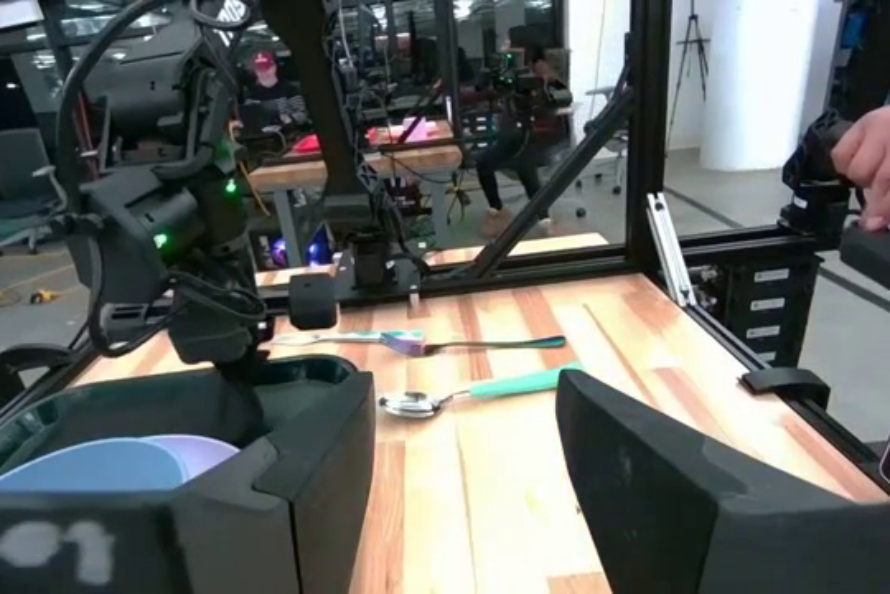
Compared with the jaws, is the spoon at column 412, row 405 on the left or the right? left
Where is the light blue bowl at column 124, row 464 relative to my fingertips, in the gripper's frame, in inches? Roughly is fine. left 8; down 7; forward 8
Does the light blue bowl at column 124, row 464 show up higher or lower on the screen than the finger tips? lower
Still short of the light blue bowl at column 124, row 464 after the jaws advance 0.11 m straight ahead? yep
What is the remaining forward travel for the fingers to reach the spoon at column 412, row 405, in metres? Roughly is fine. 0.32
